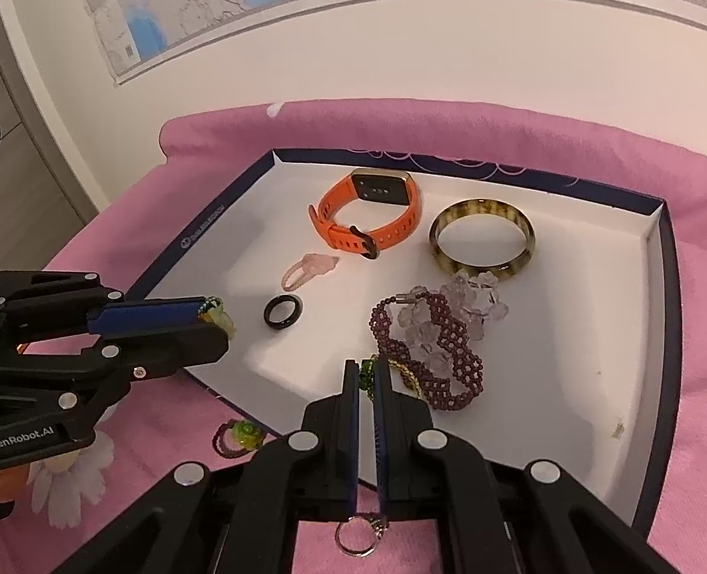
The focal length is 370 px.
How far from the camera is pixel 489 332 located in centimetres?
16.4

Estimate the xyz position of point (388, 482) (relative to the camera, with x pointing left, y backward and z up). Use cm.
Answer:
(-0.7, -7.0, -4.2)

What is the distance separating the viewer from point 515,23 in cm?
18.5

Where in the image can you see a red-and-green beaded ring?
(239,437)

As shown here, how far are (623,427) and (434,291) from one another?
11.1 centimetres

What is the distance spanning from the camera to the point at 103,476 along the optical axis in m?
0.159

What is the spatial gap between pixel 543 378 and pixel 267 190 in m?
0.245

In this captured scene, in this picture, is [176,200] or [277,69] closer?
[277,69]

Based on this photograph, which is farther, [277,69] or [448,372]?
[277,69]

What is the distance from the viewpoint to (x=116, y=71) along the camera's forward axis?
493 mm

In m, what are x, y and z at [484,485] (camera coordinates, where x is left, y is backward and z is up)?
(-0.026, -0.062, -0.040)

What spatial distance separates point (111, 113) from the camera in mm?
620

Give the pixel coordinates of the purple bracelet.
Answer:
(441,345)

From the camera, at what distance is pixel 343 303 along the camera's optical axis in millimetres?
199

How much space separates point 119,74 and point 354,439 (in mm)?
742

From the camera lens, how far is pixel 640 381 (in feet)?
0.407

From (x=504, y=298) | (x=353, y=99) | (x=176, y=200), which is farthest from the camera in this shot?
(x=176, y=200)

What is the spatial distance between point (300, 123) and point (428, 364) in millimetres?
284

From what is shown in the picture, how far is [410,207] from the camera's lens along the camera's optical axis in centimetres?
20.8
